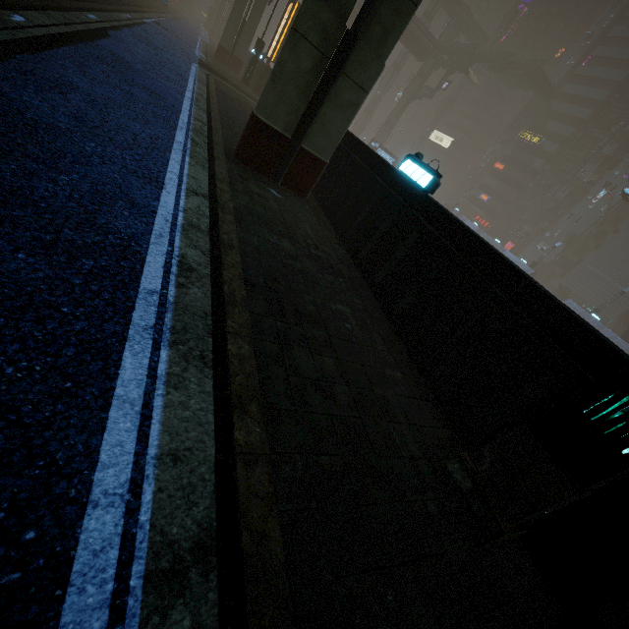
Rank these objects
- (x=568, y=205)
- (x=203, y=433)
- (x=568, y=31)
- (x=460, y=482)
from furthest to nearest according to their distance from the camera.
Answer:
(x=568, y=31), (x=568, y=205), (x=460, y=482), (x=203, y=433)

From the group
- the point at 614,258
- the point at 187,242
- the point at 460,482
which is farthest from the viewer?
the point at 614,258

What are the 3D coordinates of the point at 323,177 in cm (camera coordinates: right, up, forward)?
(28, 414, 950)

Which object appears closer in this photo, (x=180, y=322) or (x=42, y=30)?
(x=180, y=322)

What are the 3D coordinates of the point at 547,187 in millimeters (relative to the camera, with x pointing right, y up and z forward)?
(42560, 23206, 57344)

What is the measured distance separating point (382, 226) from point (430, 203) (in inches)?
41.9

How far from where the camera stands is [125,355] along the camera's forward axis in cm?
237

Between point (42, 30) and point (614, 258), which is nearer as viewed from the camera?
point (42, 30)

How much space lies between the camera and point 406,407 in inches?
159

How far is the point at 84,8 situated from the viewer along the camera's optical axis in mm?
10969

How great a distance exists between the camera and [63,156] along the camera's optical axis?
3791 mm

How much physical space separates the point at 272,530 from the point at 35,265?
268 cm

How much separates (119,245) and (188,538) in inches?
109

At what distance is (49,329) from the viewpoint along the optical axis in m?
2.19

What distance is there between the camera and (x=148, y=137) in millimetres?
5754

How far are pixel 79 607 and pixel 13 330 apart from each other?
5.41ft

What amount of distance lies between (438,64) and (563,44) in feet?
122

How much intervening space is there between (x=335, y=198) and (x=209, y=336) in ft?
21.9

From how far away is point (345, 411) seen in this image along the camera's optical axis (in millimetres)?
3318

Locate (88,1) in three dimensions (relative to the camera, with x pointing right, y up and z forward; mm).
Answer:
(-8702, 12076, 12133)

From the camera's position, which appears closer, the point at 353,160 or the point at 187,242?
the point at 187,242

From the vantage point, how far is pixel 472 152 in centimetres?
7931

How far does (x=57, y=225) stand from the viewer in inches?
116
